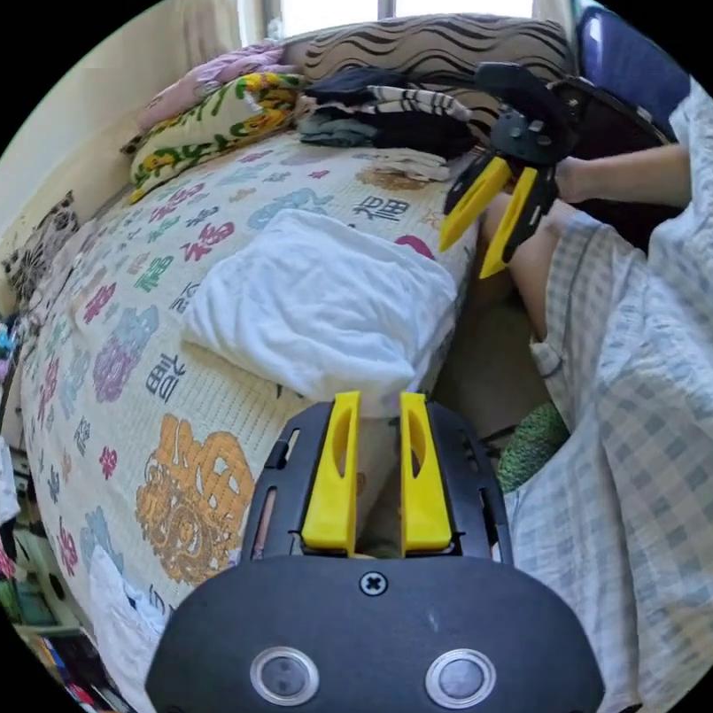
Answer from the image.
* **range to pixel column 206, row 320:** 270 millimetres.
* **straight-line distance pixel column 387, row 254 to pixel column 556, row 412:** 263 millimetres.
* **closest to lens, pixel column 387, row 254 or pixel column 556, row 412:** Pixel column 556, row 412.
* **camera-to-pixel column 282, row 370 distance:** 231 millimetres.
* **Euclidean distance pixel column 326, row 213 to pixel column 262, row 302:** 202 millimetres.
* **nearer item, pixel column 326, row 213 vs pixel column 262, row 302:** Pixel column 262, row 302.
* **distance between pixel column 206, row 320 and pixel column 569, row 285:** 409 millimetres.
